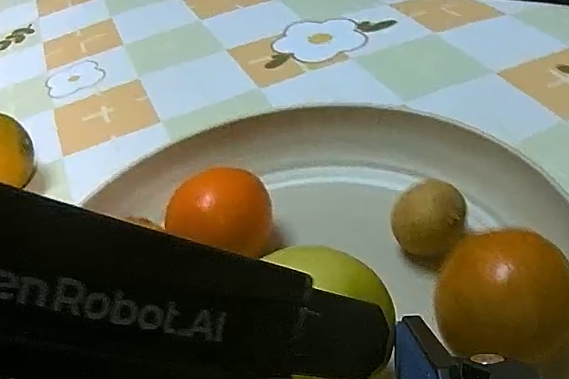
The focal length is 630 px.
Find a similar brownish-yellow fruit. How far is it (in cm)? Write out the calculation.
Pixel: (429, 210)
Edges: (422, 257), (433, 179)
Apparent size = sqrt((433 - 422)^2 + (257 - 179)^2) = 79 px
True size: about 2.7 cm
Distance from the camera = focal length * true size / apparent size = 630 * 2.7 / 79 = 21.5 cm
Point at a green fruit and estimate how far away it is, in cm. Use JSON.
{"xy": [332, 271], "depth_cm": 14.5}
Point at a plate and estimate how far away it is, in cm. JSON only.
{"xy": [336, 165], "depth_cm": 25.6}
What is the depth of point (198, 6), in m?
0.434
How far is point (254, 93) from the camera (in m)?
0.330
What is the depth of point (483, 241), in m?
0.173
